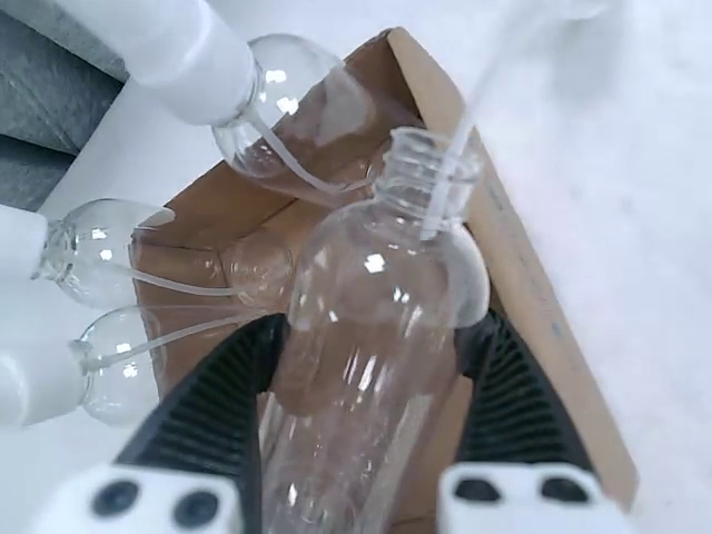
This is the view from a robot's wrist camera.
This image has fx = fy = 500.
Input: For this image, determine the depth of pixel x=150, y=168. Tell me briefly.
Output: About 321 mm.
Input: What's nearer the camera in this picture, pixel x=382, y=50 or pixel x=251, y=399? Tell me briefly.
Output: Pixel x=251, y=399, I think.
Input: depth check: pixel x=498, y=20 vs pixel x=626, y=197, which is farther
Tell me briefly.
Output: Pixel x=498, y=20, by depth.
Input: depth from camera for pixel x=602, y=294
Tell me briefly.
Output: It's roughly 168 mm from the lens.
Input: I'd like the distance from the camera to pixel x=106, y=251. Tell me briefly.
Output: I'd estimate 184 mm.
